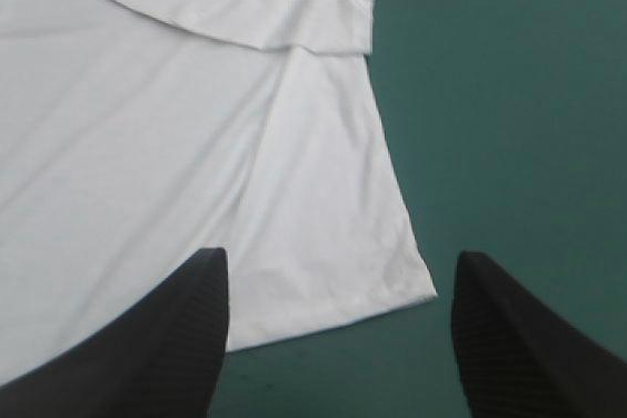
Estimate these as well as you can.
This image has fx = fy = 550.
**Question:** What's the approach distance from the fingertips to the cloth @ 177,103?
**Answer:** Only counting the approach direction, the cloth @ 177,103 is forward of the fingertip plane by 37.9 centimeters.

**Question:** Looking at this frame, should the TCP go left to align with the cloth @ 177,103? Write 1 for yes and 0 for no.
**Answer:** 1

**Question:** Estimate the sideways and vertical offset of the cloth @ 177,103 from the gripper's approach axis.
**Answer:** The alignment correction needed for the cloth @ 177,103 in gripper coordinates is 14.6 centimeters left and 7.0 centimeters down.

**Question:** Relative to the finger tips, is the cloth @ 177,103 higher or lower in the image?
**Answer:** In the image, the cloth @ 177,103 appears higher than the finger tips.

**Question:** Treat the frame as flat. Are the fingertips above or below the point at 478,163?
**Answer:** In the frame, the fingertips are below the point at 478,163.

